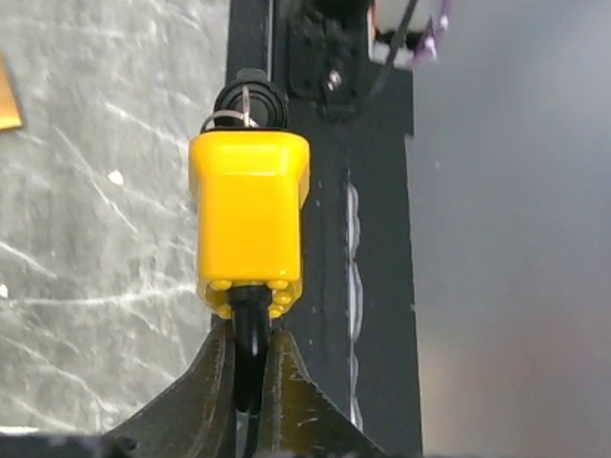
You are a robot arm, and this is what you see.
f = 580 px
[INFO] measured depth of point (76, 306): 367mm
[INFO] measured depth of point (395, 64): 517mm
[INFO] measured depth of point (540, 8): 606mm
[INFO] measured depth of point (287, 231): 127mm
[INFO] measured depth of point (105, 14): 442mm
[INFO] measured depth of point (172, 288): 392mm
